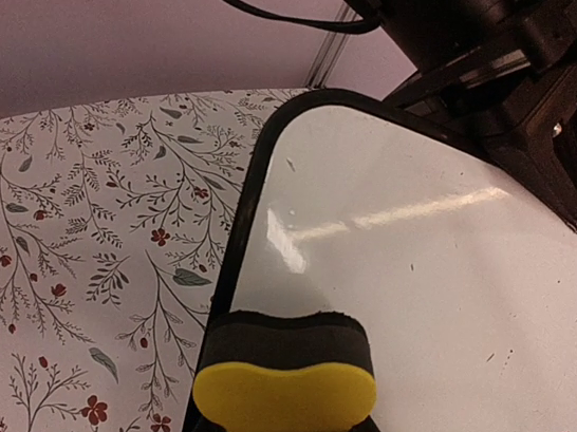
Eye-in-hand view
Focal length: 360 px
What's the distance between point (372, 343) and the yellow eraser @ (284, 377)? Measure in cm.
5.0 centimetres.
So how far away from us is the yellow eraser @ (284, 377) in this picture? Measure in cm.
6.6 centimetres.
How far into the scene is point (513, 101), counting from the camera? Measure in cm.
8.9 centimetres.
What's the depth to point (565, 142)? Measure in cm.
12.1 centimetres.
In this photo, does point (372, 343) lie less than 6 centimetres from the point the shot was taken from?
No.
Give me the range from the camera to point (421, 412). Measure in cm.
10.9 centimetres.
